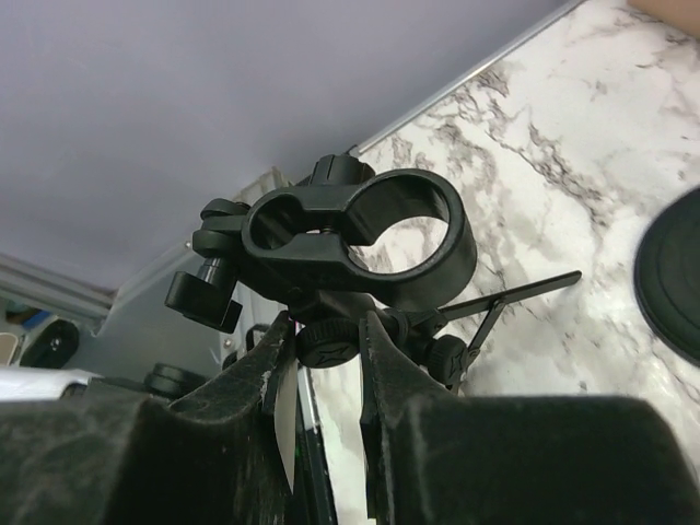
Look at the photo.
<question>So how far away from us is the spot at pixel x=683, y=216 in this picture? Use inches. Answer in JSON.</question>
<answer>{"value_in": 8.6}</answer>
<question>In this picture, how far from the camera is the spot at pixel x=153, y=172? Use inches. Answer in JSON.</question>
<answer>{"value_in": 17.1}</answer>
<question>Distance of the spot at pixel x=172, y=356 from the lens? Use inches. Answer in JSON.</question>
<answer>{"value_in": 17.1}</answer>
